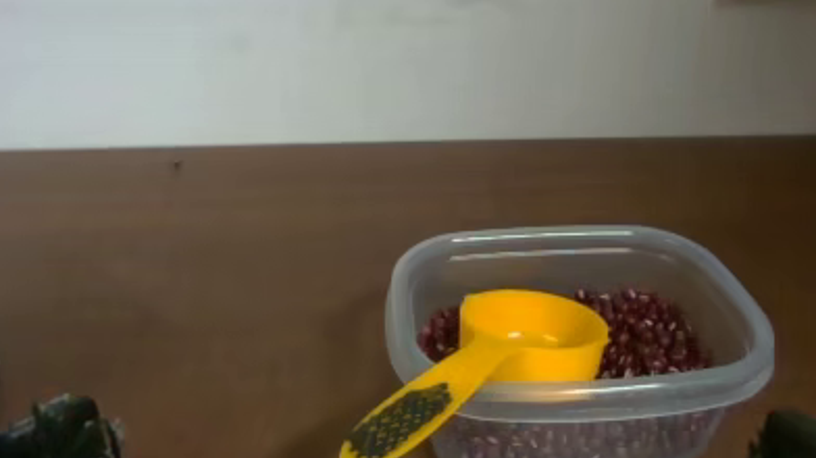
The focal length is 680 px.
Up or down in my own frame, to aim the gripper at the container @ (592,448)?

down

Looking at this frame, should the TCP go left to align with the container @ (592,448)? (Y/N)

N

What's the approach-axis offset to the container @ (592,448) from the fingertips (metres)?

approx. 0.137 metres

